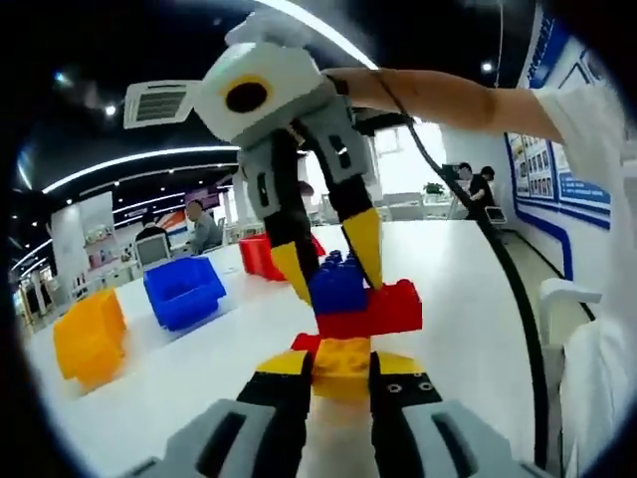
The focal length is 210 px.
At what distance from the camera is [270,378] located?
0.244 feet

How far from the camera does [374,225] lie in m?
0.112

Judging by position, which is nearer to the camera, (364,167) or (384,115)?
(364,167)

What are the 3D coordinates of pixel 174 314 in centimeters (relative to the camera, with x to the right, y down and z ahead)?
(-20.7, 7.4, 20.8)

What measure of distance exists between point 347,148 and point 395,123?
4.978 m

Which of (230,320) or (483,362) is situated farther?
(230,320)

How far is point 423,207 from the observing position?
1.875 metres

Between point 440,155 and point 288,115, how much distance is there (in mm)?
4852

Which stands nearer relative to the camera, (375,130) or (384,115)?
(384,115)

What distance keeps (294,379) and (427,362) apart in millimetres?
108

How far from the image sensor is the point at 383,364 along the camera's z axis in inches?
3.69

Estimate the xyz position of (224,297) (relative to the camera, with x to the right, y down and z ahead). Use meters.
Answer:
(-0.190, 0.070, 0.327)

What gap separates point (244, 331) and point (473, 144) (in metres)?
5.057

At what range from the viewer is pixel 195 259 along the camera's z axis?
31.0 cm

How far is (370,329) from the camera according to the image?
0.120 metres

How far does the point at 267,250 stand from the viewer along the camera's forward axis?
35.0 centimetres

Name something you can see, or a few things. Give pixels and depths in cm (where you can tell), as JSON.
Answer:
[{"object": "blue block", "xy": [337, 286], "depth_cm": 11.7}, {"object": "yellow bin", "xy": [90, 337]}, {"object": "blue bin", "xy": [185, 290]}, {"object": "white counter", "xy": [469, 290], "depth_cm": 22.3}, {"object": "red block", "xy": [384, 309], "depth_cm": 11.7}, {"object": "yellow block", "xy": [342, 364], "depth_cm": 10.3}]

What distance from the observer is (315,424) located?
98 millimetres
